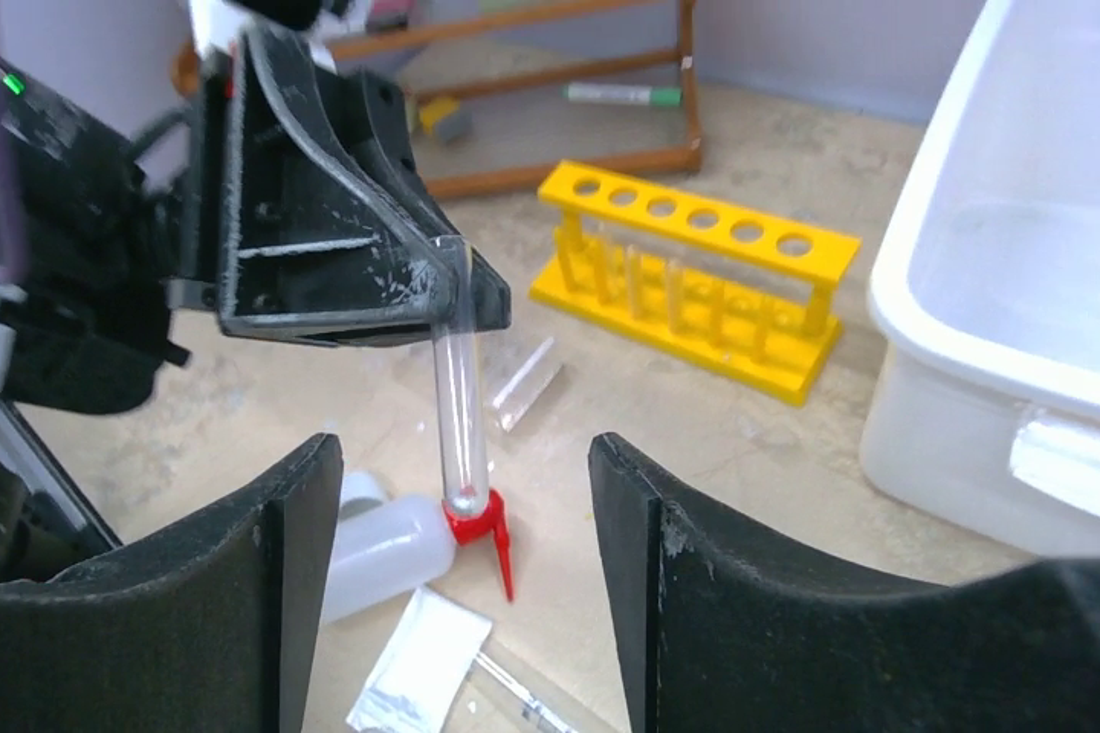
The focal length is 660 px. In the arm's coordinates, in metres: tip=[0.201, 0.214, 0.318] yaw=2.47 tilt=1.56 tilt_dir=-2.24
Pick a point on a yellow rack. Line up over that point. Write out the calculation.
Yellow rack: at (758, 336)
Spot straight below the gripper: (613, 715)
Error right in the picture ≈ 0.133 m
Error up in the picture ≈ 0.220 m
Picture right, in the arm's axes = (cos(yaw), sin(yaw)) = (cos(2.47), sin(2.47)) = (-0.783, 0.622)
Picture up, in the arm's axes = (-sin(yaw), cos(yaw)) = (-0.622, -0.783)
Move = error right × picture right + error up × picture up = 0.133 × (-0.783, 0.622) + 0.220 × (-0.622, -0.783) = (-0.241, -0.090) m
Target = tip + move = (0.201, 0.214) + (-0.241, -0.090) = (-0.040, 0.124) m
Distance to move = √((-0.241)² + (-0.090)²) = 0.257 m
Lined up before the move (within 0.02 m)? 0.257 ≥ 0.02, so no
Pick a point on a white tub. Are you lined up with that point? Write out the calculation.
White tub: at (984, 446)
Spot straight below the gripper: (613, 715)
Error right in the picture ≈ 0.203 m
Error up in the picture ≈ 0.090 m
Picture right, in the arm's axes = (cos(yaw), sin(yaw)) = (cos(2.47), sin(2.47)) = (-0.783, 0.622)
Picture up, in the arm's axes = (-sin(yaw), cos(yaw)) = (-0.622, -0.783)
Move = error right × picture right + error up × picture up = 0.203 × (-0.783, 0.622) + 0.090 × (-0.622, -0.783) = (-0.215, 0.056) m
Target = tip + move = (0.201, 0.214) + (-0.215, 0.056) = (-0.014, 0.270) m
Distance to move = √((-0.215)² + 0.056²) = 0.222 m
Lined up (within 0.02 m)? 0.222 ≥ 0.02, so no
